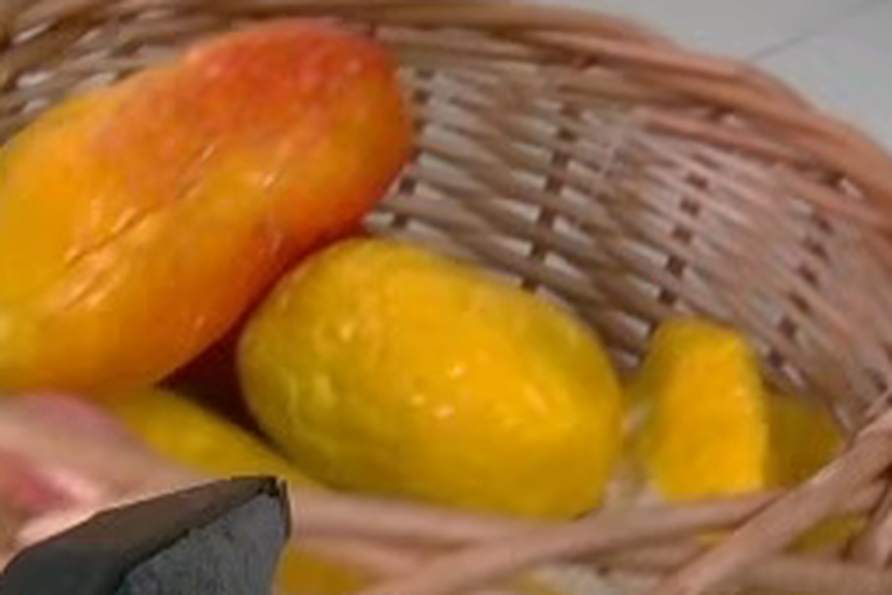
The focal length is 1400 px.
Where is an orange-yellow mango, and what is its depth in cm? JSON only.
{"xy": [169, 201], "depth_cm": 22.5}
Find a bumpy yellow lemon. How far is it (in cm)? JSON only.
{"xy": [435, 372], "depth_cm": 23.2}
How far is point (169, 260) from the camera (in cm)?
22.4
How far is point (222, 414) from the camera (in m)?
0.25
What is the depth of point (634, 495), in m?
0.23
